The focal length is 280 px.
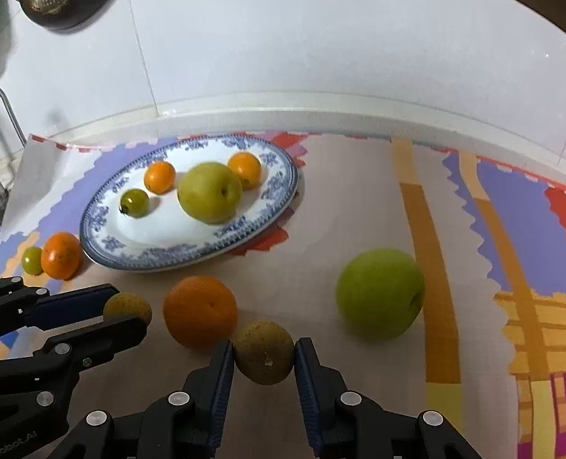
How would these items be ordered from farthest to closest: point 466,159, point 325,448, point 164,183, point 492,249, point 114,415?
point 466,159, point 164,183, point 492,249, point 114,415, point 325,448

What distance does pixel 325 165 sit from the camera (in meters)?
0.283

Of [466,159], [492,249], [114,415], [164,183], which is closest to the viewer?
[114,415]

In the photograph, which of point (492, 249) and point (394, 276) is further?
point (492, 249)

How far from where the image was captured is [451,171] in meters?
0.281

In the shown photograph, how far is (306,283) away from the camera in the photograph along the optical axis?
0.178 metres

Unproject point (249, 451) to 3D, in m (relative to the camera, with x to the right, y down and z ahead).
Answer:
(-0.015, 0.106, 0.102)

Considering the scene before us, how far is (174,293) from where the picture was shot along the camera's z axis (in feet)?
0.452

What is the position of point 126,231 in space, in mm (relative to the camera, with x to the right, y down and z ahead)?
(-140, -2, 224)

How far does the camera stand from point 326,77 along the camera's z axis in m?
0.289

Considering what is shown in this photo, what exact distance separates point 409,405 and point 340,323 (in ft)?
0.210

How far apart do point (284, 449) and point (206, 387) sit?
0.221ft

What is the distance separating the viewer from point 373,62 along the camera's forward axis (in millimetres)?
262

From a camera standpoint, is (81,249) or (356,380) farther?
(81,249)

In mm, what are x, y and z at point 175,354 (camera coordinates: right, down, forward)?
(-62, 72, 142)

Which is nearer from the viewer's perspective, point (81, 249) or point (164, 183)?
point (81, 249)

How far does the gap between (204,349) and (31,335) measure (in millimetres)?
166

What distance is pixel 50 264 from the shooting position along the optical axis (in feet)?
0.559

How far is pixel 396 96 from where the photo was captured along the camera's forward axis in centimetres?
28.3

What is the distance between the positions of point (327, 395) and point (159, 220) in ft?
0.690

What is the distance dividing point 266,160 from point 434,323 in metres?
0.215

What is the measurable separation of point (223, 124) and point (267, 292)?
249 mm

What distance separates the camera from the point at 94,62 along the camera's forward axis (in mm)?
292
